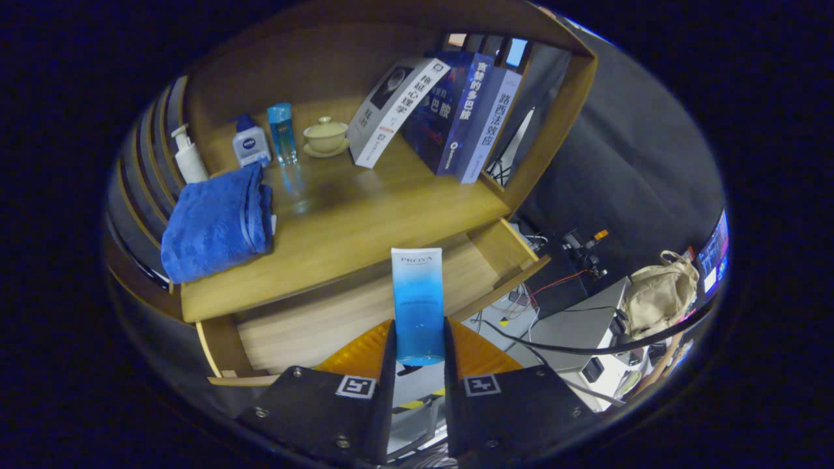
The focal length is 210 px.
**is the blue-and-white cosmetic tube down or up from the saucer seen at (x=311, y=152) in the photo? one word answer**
down

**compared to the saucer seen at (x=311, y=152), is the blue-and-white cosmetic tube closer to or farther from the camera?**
closer

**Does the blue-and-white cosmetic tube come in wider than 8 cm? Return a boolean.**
false

